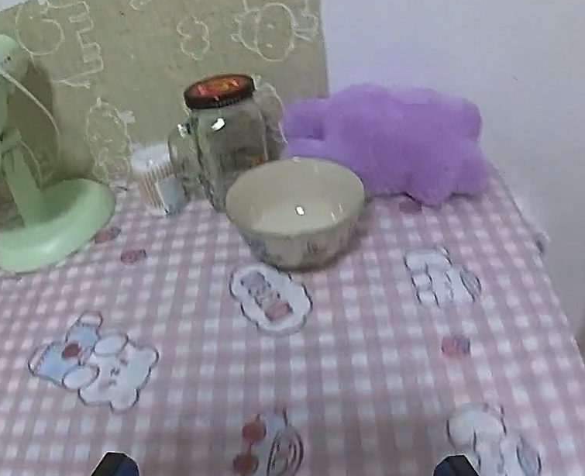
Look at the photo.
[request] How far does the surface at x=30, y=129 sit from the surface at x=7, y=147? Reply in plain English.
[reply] Measured in 3D, the distance from the surface at x=7, y=147 to the surface at x=30, y=129 is 5.1in.
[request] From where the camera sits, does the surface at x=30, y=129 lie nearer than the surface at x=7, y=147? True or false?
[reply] false
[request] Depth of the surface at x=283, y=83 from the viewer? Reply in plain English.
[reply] The surface at x=283, y=83 lies at roughly 21.6in from the camera.
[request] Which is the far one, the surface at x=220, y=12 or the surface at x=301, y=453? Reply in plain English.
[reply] Out of the surface at x=220, y=12 and the surface at x=301, y=453, the one further from the camera is the surface at x=220, y=12.
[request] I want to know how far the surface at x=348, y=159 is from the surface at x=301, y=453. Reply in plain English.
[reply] The direct distance between the surface at x=348, y=159 and the surface at x=301, y=453 works out to 12.0in.
